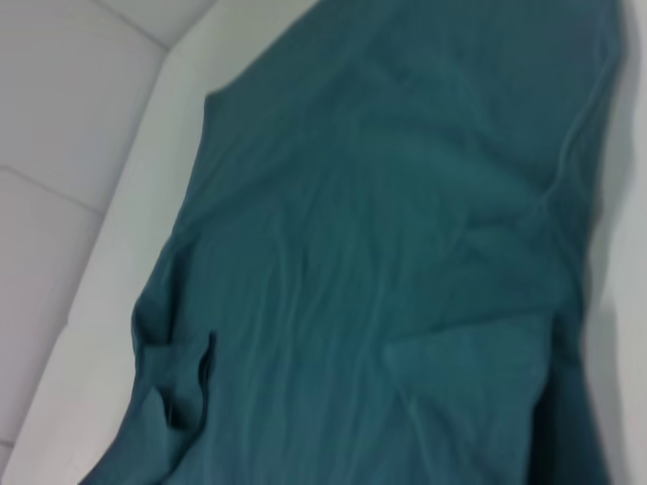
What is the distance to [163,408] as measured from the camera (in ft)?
1.60

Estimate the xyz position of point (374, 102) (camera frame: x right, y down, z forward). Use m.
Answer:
(0.036, -0.113, 0.486)

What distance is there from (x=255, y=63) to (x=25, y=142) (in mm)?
460

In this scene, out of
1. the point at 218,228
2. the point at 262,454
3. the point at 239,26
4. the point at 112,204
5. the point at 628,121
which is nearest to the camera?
the point at 628,121

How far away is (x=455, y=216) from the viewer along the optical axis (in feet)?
1.15

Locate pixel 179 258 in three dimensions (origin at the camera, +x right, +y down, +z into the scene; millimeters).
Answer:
(-159, 14, 652)

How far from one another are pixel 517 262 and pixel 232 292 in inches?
11.45

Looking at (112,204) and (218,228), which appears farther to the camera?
(112,204)

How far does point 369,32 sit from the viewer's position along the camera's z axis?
21.62 inches

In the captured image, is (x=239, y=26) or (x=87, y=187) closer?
(x=239, y=26)

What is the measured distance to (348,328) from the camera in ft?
1.25

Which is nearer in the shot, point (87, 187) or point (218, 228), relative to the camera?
point (218, 228)

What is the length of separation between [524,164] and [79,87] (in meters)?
0.95

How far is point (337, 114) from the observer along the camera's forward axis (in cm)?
52.8

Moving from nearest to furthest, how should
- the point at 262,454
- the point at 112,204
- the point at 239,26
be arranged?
the point at 262,454
the point at 239,26
the point at 112,204

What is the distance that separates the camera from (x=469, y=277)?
320mm

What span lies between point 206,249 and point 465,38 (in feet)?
1.07

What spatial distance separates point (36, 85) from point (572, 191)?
0.97 m

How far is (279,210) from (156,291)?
0.18 metres

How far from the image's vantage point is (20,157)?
38.67 inches

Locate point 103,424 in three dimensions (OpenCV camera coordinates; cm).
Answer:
(-23.1, 18.4, 63.2)

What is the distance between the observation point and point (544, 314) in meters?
0.28

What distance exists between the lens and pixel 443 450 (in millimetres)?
282
